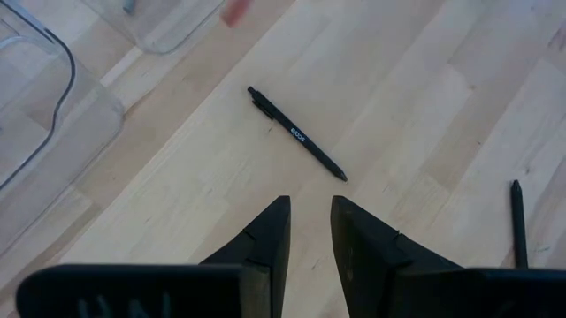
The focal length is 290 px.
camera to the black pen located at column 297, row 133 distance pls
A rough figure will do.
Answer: I'd say 0.31 meters.
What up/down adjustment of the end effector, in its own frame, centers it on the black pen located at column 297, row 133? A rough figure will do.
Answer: You'd move 0.02 meters down.
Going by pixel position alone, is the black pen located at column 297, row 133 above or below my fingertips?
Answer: In the frame, the black pen located at column 297, row 133 is above the fingertips.
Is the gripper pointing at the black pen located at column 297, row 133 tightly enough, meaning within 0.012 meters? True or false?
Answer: false
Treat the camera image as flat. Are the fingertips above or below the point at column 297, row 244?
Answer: In the camera image, the fingertips are above the point at column 297, row 244.
